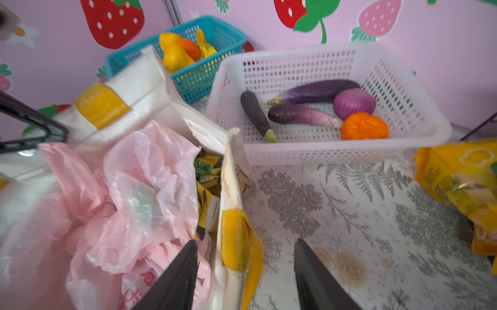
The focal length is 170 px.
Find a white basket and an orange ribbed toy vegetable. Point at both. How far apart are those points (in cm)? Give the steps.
White basket: at (349, 155), depth: about 28.4 cm
Orange ribbed toy vegetable: at (364, 126), depth: about 29.5 cm
Gap in the image plane: about 5.7 cm
Depth gap = 29.5 - 28.4 = 1.1 cm
Straight-line distance = sqrt(gap in the image plane^2 + depth gap^2) = sqrt(5.7^2 + 1.1^2) = 5.8 cm
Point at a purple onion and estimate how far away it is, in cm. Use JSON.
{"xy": [353, 103], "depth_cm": 32.9}
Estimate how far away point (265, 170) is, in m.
0.347
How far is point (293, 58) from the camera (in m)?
0.386
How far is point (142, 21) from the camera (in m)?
0.595
